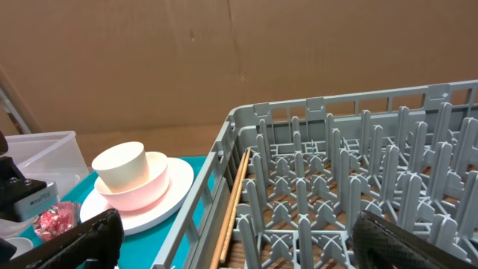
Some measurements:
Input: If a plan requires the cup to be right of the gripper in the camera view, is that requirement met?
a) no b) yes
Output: a
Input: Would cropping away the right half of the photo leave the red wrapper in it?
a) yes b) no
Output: a
